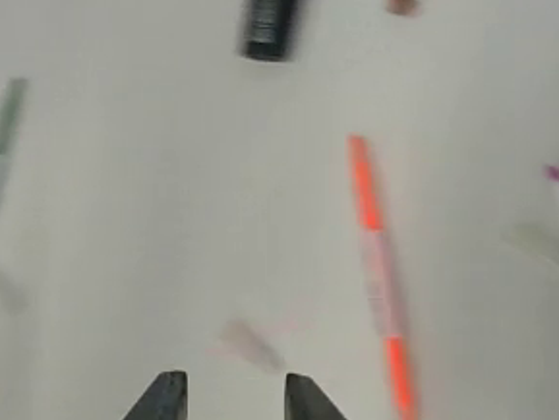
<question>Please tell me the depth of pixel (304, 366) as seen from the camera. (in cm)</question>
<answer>34.6 centimetres.</answer>
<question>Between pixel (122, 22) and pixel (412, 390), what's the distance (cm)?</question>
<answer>24.6 centimetres.</answer>
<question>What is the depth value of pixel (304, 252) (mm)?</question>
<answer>355 millimetres.</answer>
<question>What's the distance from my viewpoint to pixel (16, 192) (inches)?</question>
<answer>16.8 inches.</answer>
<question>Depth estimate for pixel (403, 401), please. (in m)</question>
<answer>0.324 metres.</answer>
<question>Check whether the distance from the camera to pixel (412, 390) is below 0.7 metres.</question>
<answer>Yes.</answer>
